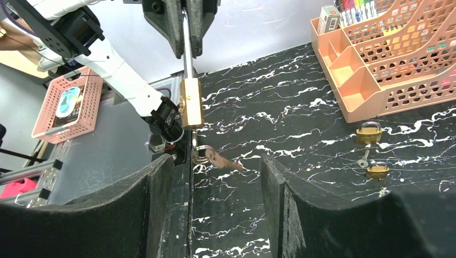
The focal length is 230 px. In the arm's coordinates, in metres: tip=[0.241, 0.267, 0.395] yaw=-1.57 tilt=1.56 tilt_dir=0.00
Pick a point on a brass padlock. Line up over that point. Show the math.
Brass padlock: pixel (191, 102)
Spot straight below the gripper: (216, 158)
Gap right in the picture ≈ 0.001 m
Gap up in the picture ≈ 0.010 m
Picture right, in the arm's axes = (cos(yaw), sin(yaw)) = (cos(-1.57), sin(-1.57)) = (0.001, -1.000)
Picture up, in the arm's axes = (-sin(yaw), cos(yaw)) = (1.000, 0.001)
Move = gap right × picture right + gap up × picture up = 0.001 × (0.001, -1.000) + 0.010 × (1.000, 0.001) = (0.010, -0.001) m
Goal = tip + move = (0.241, 0.267) + (0.010, -0.001) = (0.251, 0.266) m
Distance to move = √(0.010² + (-0.001)²) = 0.010 m
Lined up already (within 0.02 m)? 0.010 < 0.02, so yes
